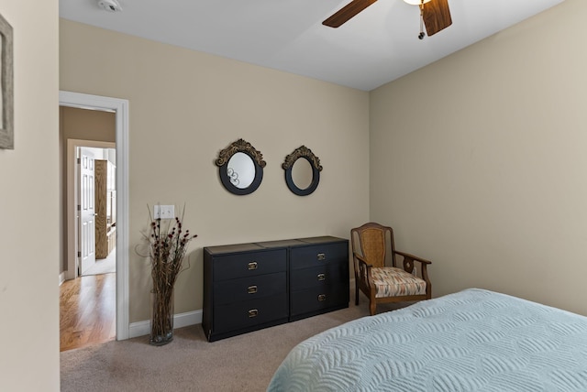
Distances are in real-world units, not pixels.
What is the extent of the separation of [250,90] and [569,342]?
310 centimetres

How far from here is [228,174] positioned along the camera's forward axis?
10.1 ft

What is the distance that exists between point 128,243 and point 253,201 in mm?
1241

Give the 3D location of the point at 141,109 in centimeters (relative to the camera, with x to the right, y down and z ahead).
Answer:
(-137, -78, 268)

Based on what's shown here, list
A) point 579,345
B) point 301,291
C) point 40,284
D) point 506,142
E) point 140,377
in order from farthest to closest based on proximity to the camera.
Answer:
point 301,291 → point 506,142 → point 140,377 → point 579,345 → point 40,284

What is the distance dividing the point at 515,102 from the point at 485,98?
25 cm

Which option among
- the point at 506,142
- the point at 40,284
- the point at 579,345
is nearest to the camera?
the point at 40,284

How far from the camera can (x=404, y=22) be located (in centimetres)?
241

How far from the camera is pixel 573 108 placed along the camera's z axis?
2.15m

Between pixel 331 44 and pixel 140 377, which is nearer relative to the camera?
pixel 140 377

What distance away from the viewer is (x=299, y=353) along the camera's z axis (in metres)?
1.30

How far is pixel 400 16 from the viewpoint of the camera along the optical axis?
2324 mm

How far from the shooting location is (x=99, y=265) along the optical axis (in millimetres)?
5344

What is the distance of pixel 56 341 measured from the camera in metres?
1.05

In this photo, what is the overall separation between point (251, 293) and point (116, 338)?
4.01ft

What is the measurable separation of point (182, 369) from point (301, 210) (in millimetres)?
1978

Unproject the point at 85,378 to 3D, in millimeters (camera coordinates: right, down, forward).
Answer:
(-1442, 1270, 2055)

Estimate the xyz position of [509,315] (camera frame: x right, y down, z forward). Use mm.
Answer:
(1150, 637, 1576)

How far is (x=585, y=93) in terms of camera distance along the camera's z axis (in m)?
2.09

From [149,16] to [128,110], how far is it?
0.78m

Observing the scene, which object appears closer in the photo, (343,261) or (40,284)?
(40,284)

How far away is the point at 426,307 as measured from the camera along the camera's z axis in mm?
1691

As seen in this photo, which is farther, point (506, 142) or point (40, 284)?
point (506, 142)
